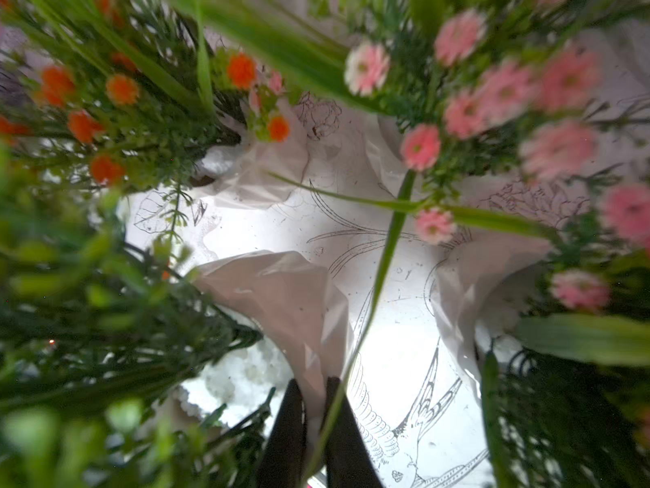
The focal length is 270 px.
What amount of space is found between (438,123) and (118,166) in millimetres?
119

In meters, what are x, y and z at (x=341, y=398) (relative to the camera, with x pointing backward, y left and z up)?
(-0.084, -0.005, -0.043)

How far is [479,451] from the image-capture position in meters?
0.205

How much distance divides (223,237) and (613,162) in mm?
286

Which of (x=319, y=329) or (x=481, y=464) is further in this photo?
(x=481, y=464)

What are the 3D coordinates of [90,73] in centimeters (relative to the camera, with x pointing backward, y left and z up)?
(-9.0, 8.1, 5.5)

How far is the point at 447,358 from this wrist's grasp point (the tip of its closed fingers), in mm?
148

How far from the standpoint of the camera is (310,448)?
8.2cm

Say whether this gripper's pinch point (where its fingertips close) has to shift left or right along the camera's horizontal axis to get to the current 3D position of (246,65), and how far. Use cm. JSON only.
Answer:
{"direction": "left", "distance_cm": 2.0}

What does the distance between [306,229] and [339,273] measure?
44mm

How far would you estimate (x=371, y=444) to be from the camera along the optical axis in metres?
0.225

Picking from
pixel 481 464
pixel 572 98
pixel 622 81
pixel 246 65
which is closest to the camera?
pixel 572 98

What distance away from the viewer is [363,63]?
66mm

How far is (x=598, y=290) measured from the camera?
2.73 inches

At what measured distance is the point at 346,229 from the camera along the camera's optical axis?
222 millimetres

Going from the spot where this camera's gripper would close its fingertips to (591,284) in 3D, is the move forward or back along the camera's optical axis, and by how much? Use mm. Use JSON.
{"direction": "back", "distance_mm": 26}

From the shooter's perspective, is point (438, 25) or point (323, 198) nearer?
point (438, 25)

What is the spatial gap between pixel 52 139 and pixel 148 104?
0.037 m

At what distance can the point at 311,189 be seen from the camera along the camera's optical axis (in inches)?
8.86

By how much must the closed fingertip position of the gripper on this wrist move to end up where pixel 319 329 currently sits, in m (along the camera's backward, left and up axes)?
(-0.003, -0.002, 0.020)

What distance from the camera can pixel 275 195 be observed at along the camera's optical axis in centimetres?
20.9

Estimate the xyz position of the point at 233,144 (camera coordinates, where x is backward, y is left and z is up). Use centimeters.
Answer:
(-16.3, 5.6, 5.6)

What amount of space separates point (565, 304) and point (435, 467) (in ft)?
0.656

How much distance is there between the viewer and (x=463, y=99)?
6.4 centimetres

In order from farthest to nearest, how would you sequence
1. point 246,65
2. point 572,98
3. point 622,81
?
1. point 622,81
2. point 246,65
3. point 572,98

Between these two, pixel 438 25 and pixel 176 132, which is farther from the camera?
pixel 176 132

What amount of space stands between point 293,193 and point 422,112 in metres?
0.165
